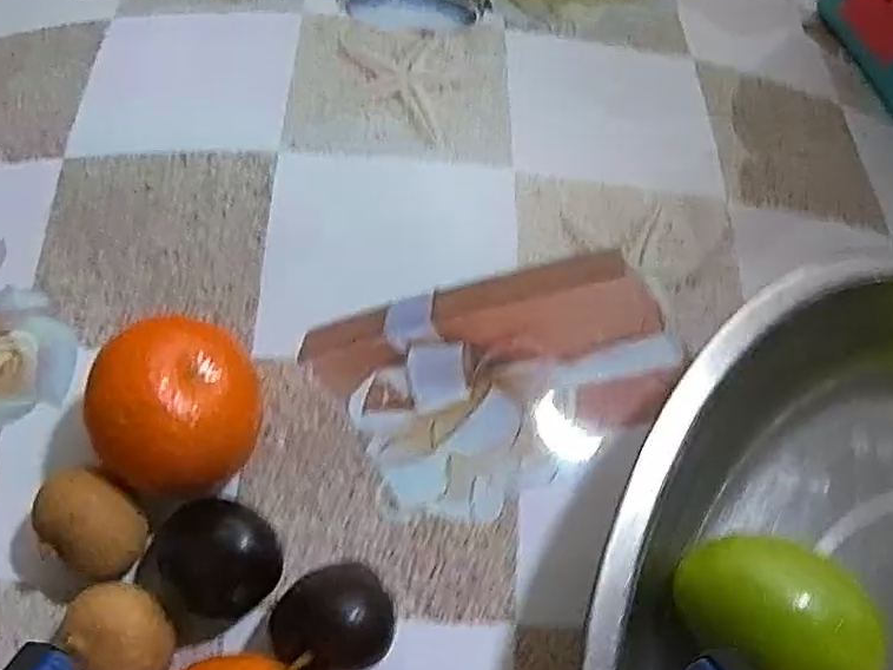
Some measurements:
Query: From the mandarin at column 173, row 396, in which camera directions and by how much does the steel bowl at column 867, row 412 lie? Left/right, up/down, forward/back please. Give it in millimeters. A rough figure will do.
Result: right by 184 millimetres / down by 1 millimetre / forward by 32 millimetres
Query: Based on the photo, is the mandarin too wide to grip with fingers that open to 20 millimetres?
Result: yes
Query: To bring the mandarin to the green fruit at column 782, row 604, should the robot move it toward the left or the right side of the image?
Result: right
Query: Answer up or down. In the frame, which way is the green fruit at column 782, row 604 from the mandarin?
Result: down
